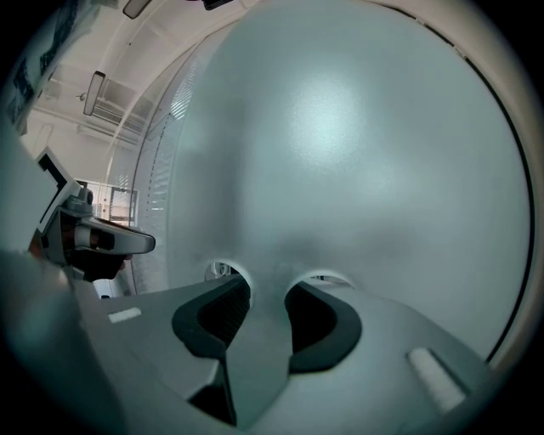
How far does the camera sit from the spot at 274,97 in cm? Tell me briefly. 17.6 centimeters, roughly.
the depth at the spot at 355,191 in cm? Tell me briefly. I'd say 13.4 centimeters.
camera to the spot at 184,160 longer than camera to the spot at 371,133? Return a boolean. True
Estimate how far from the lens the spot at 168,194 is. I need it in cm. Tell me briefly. Maybe 22.4 centimeters.
